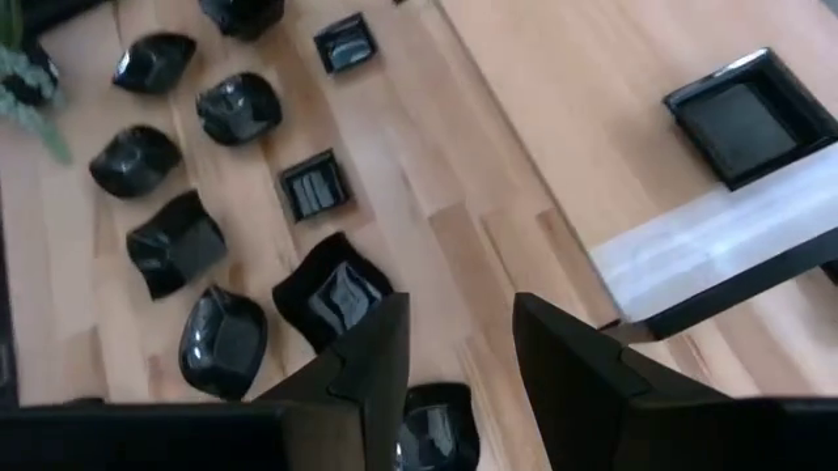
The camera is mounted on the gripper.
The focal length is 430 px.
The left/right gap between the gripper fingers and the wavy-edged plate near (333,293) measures 9.3 cm left.
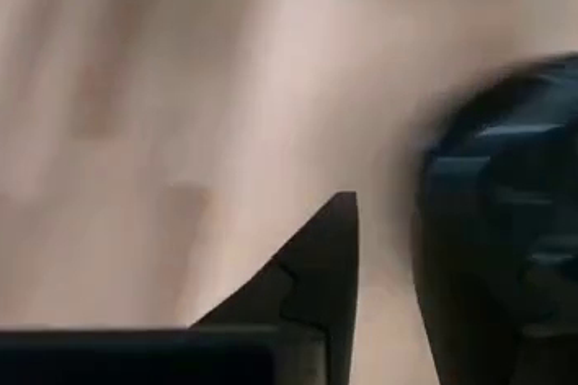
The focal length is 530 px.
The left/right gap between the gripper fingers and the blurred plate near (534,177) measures 5.6 cm right.
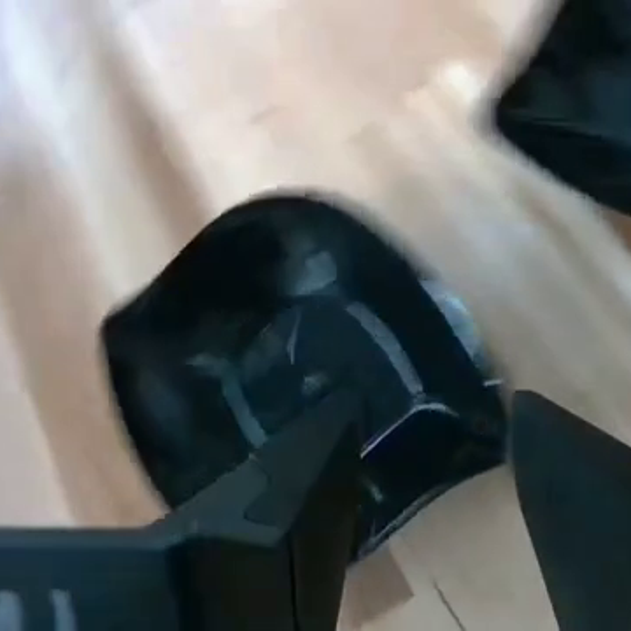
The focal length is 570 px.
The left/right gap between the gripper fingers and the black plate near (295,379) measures 3.3 cm left.
